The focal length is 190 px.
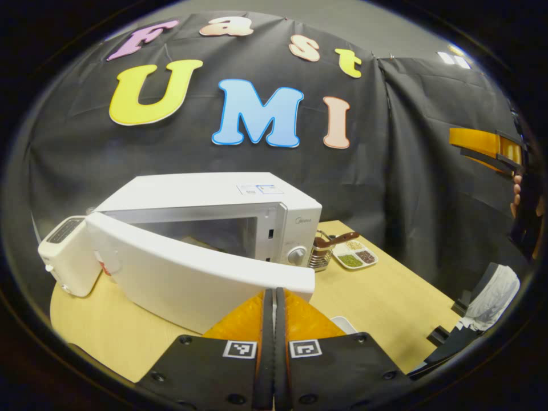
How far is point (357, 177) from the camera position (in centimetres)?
92.0

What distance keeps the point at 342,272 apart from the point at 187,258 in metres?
0.51

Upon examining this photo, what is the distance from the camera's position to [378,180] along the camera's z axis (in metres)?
0.94

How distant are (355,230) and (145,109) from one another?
1.20 meters

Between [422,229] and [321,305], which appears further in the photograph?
[422,229]

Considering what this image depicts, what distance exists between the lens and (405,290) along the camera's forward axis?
15.91 inches

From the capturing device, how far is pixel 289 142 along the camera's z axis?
72.3 cm

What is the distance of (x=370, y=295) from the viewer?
1.332 feet

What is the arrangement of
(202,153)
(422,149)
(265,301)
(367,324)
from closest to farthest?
1. (265,301)
2. (367,324)
3. (202,153)
4. (422,149)

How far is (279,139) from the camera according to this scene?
0.70m

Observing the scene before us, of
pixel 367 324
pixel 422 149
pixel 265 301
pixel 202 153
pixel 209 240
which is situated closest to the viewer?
pixel 265 301

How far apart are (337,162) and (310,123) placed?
0.863ft

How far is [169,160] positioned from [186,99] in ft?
0.87

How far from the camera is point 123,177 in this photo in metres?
0.48

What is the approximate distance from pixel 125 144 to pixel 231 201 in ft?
1.70

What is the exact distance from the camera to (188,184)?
394mm

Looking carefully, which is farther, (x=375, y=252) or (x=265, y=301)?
(x=375, y=252)

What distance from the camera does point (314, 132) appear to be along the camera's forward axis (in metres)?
0.75

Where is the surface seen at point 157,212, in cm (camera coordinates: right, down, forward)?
(-18.9, 1.1, 25.4)

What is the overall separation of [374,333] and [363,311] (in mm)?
84

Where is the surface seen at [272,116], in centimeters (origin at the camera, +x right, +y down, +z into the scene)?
(-0.8, -40.9, 65.6)

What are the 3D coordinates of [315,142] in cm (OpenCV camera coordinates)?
(19.1, -32.7, 77.2)

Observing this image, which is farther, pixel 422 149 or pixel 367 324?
pixel 422 149
